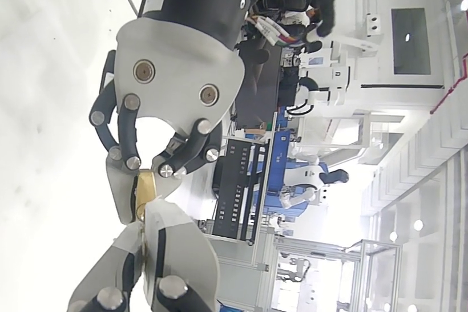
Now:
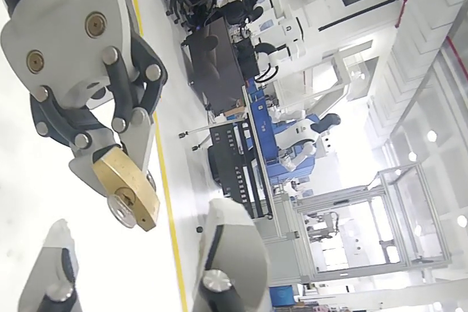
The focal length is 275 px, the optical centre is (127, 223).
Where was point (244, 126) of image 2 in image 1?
[261, 150]
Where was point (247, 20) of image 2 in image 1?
[304, 49]
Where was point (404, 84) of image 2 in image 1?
[414, 168]
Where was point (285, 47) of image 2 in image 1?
[327, 91]
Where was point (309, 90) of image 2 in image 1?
[328, 139]
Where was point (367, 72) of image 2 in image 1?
[387, 143]
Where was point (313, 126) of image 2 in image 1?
[321, 175]
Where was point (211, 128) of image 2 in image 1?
[230, 140]
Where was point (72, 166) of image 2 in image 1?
moved
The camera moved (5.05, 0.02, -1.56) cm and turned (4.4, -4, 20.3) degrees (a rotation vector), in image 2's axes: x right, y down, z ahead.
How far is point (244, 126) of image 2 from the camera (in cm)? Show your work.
In image 1: (261, 150)
Lens distortion: small
Corrected for the turn = (261, 150) rotated by (-4.4, 4, -20.3) degrees = (251, 124)
Parallax in x = 251 - 244 = 7 px, too small to triangulate
Estimated depth: about 287.1 cm
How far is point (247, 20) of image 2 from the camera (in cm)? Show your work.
In image 1: (304, 49)
Lens distortion: too large to triangulate
Estimated depth: about 379.0 cm
